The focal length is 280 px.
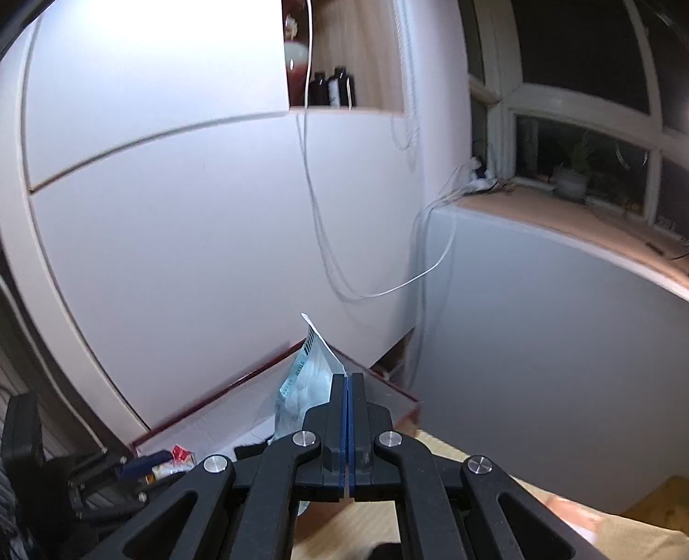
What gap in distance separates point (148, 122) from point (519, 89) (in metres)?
1.227

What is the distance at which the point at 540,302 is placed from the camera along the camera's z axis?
46.3 centimetres

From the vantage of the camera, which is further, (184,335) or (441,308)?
(441,308)

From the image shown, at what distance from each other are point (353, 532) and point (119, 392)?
1.002 feet

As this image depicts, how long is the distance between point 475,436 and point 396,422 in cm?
65.2

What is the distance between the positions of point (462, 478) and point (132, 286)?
299mm

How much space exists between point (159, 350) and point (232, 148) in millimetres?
234

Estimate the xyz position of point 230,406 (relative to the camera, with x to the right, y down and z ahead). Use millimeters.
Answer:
(-150, 161, 323)

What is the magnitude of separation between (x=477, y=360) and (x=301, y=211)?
21.14 inches

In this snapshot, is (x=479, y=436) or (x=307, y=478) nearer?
(x=307, y=478)

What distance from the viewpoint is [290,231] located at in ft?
1.182

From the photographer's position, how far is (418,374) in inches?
31.08

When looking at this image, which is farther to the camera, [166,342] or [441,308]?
[441,308]

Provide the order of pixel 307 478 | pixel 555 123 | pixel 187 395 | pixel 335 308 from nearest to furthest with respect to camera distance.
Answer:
pixel 307 478 < pixel 187 395 < pixel 335 308 < pixel 555 123

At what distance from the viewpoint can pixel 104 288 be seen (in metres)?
0.203

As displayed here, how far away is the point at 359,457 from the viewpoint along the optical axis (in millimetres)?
68

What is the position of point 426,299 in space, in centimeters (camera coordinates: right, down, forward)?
(19.8, 4.6, 67.3)

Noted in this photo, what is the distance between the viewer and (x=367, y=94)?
516 mm

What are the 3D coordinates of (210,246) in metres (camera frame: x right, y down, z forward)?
(-0.145, -0.039, 0.285)

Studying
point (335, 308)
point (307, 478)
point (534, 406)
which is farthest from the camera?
point (534, 406)

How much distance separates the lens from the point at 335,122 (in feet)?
1.168

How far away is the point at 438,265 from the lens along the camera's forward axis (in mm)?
614

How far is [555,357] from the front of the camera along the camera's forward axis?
0.465 m
